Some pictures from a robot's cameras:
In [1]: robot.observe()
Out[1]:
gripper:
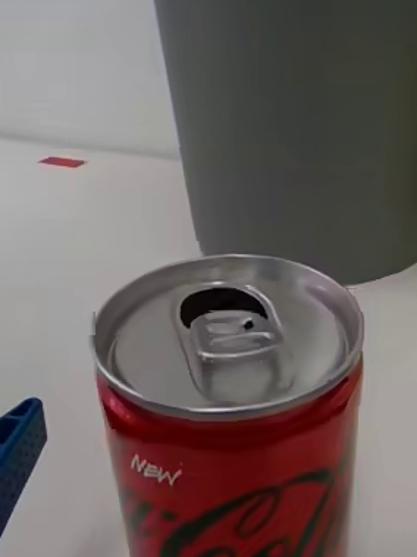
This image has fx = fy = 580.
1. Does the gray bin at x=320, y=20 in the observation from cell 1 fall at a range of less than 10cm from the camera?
no
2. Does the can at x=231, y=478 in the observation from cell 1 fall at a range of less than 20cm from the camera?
yes
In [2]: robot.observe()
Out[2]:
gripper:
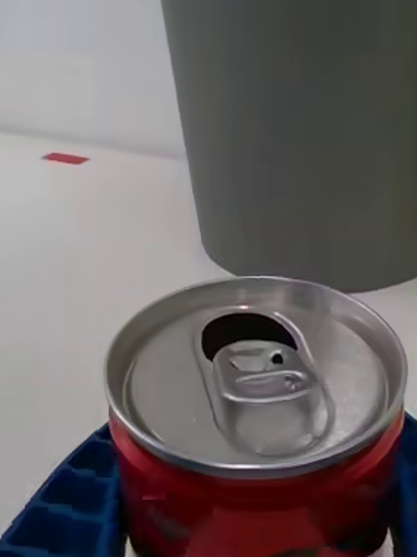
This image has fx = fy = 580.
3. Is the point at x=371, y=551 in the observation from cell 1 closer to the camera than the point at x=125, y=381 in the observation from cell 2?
no
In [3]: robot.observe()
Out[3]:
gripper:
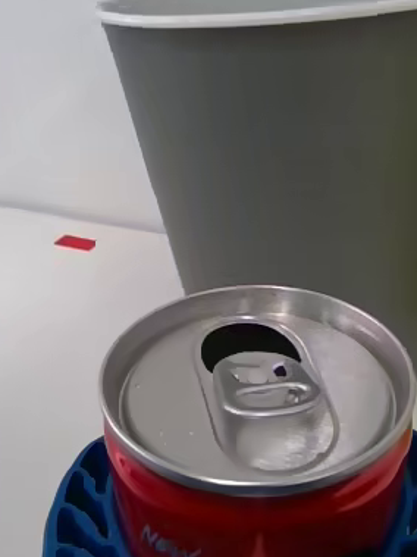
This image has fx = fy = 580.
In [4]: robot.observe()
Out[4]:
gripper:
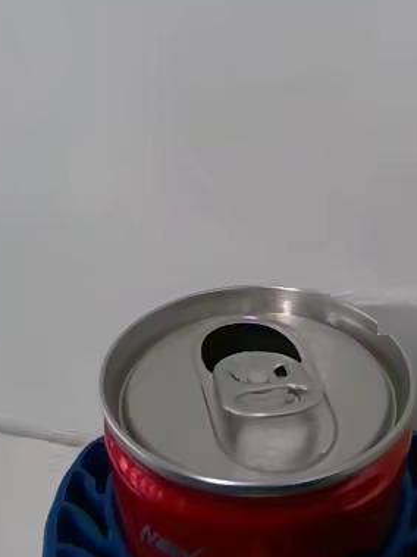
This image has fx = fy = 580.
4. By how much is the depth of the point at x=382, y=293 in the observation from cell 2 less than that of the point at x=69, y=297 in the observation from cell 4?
18.7cm
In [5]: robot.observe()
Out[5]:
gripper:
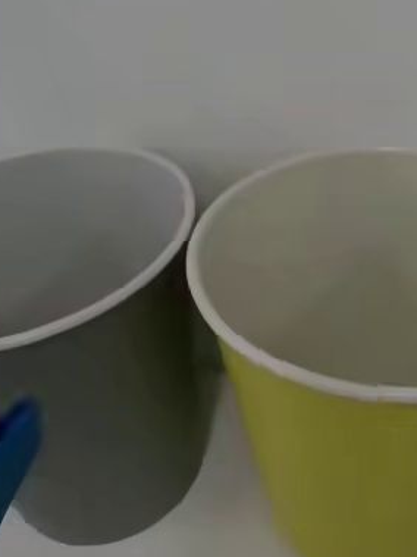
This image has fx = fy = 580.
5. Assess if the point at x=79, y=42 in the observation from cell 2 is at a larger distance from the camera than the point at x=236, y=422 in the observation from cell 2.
yes
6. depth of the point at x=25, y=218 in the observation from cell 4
approximately 45.2cm
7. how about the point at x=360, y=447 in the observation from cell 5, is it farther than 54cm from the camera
no
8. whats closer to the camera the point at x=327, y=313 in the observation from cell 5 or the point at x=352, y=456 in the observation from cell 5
the point at x=352, y=456 in the observation from cell 5
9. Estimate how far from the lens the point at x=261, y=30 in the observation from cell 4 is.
approximately 30.0cm
